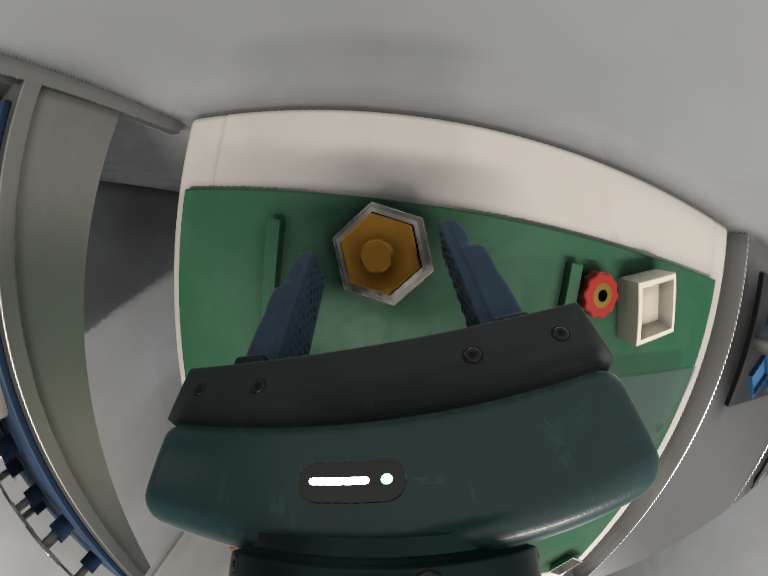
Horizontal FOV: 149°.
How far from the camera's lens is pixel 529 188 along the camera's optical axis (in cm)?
17.8

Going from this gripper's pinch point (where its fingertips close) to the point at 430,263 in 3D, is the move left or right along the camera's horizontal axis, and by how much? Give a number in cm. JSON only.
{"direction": "right", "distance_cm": 2.8}

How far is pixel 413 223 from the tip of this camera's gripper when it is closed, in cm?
2.4

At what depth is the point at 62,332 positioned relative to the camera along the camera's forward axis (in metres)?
0.111

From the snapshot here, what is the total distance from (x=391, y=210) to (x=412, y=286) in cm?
4.2

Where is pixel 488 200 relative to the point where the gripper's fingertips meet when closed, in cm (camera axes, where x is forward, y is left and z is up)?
(3.0, -7.2, 3.9)

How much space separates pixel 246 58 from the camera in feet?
0.363

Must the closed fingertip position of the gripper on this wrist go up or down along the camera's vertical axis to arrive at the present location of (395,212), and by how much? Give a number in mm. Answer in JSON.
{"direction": "up", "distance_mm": 22}

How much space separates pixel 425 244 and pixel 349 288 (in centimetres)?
4.8

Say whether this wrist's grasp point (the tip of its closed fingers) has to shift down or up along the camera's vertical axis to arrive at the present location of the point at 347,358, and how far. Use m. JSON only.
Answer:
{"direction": "down", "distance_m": 0.035}

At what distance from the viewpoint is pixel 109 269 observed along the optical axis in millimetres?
540

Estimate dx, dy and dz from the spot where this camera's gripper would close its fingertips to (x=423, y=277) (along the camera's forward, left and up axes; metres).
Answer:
(0.007, -0.024, -0.013)

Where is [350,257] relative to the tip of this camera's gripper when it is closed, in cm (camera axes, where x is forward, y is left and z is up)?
(0.0, 1.5, -0.3)

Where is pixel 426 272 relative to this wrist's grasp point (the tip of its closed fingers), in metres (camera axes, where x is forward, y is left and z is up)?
(0.007, -0.025, -0.010)

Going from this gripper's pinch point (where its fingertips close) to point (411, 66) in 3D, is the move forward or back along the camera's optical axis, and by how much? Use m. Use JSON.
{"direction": "back", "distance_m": 0.033}

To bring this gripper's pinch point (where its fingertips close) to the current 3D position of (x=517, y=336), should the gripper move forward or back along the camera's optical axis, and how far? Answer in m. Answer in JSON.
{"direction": "back", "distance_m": 0.092}

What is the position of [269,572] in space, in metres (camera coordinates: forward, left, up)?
(0.025, 0.016, -0.040)

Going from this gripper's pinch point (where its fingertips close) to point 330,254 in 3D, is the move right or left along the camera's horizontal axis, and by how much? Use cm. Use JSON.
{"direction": "left", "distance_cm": 3.2}

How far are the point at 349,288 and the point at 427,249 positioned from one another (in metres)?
0.048

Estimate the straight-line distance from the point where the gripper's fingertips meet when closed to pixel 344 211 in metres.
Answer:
0.047
